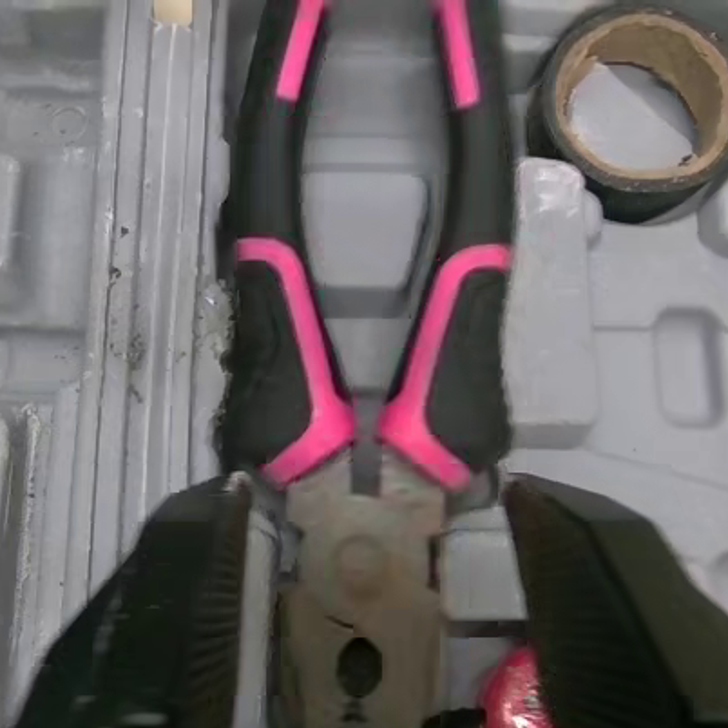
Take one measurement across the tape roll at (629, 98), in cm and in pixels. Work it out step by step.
Actual size ≈ 4.1 cm
Edges: (562, 41), (721, 177)
Apparent size = √((721 - 562)² + (177 - 41)²) = 209 px
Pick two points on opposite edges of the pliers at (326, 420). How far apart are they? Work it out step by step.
Actual size ≈ 4.9 cm
Edges: (220, 419), (508, 424)
Apparent size = √((508 - 220)² + (424 - 419)²) = 288 px
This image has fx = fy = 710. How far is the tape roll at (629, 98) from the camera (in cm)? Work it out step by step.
Distance = focal length × actual size / apparent size = 710 × 4.1 / 209 = 13.9 cm
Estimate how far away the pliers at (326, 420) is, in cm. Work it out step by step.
Distance = focal length × actual size / apparent size = 710 × 4.9 / 288 = 12.1 cm
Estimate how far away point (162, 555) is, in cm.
8.2
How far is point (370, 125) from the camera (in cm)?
14.7
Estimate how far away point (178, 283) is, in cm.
12.5
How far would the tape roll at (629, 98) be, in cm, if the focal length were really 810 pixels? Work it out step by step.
Distance = focal length × actual size / apparent size = 810 × 4.1 / 209 = 15.9 cm
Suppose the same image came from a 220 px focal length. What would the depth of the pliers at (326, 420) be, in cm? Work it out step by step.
Distance = focal length × actual size / apparent size = 220 × 4.9 / 288 = 3.7 cm
